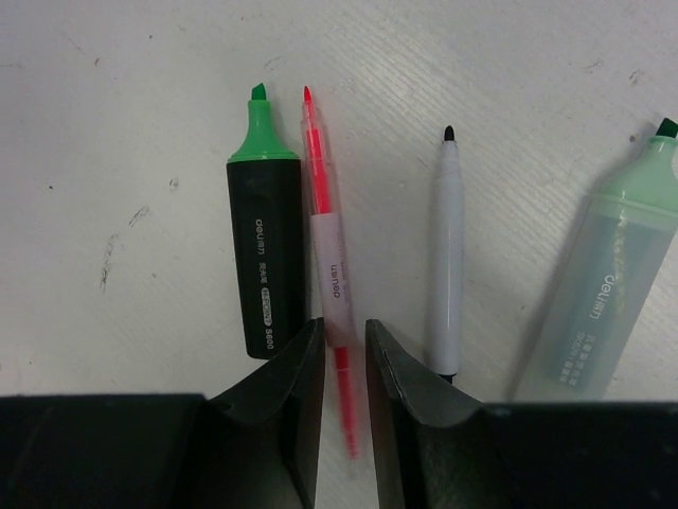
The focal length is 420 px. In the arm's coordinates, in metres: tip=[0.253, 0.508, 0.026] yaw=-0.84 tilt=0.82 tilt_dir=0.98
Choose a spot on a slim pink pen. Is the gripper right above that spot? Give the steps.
Slim pink pen: at (331, 264)
Spot straight below the gripper: (345, 310)
Error right in the image ≈ -0.005 m
Error up in the image ≈ 0.017 m
Image right, in the arm's axes = (cos(yaw), sin(yaw)) = (cos(-0.84), sin(-0.84)) = (0.667, -0.745)
Image up, in the arm's axes = (-sin(yaw), cos(yaw)) = (0.745, 0.667)
Move = error right · image right + error up · image up = -0.005 · (0.667, -0.745) + 0.017 · (0.745, 0.667) = (0.009, 0.015) m
Target = tip + move = (0.253, 0.508) + (0.009, 0.015) = (0.262, 0.523) m
Distance to move = √(0.009² + 0.015²) = 0.017 m
Lined up (within 0.02 m)? 0.017 < 0.02, so yes
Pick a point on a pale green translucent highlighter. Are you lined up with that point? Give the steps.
Pale green translucent highlighter: at (599, 302)
Spot straight below the gripper: (345, 310)
Error right in the image ≈ 0.081 m
Error up in the image ≈ 0.008 m
Image right, in the arm's axes = (cos(yaw), sin(yaw)) = (cos(-0.84), sin(-0.84)) = (0.667, -0.745)
Image up, in the arm's axes = (-sin(yaw), cos(yaw)) = (0.745, 0.667)
Move = error right · image right + error up · image up = 0.081 · (0.667, -0.745) + 0.008 · (0.745, 0.667) = (0.060, -0.055) m
Target = tip + move = (0.253, 0.508) + (0.060, -0.055) = (0.313, 0.453) m
Distance to move = √(0.060² + (-0.055)²) = 0.081 m
Lined up (within 0.02 m)? 0.081 ≥ 0.02, so no
